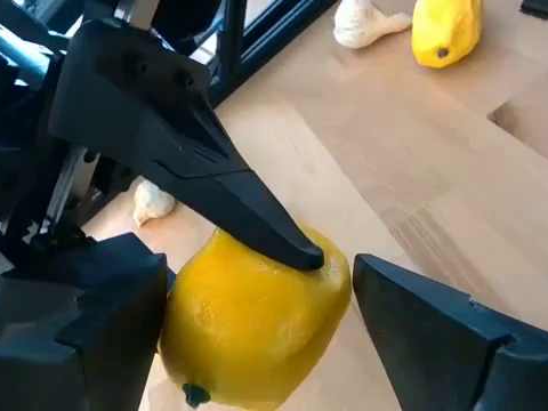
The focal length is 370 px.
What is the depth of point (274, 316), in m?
0.088
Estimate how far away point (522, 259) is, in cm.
19.5
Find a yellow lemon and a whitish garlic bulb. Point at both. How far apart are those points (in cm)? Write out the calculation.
Yellow lemon: pixel (255, 309), depth ≈ 8.9 cm
Whitish garlic bulb: pixel (153, 200), depth ≈ 40.0 cm
Offset across the image ≈ 9.8 cm
Depth offset = 40.0 - 8.9 = 31.1 cm
Distance = √(offset across the image² + depth offset²) = √(9.8² + 31.1²) = 32.6 cm
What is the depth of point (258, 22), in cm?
45.0
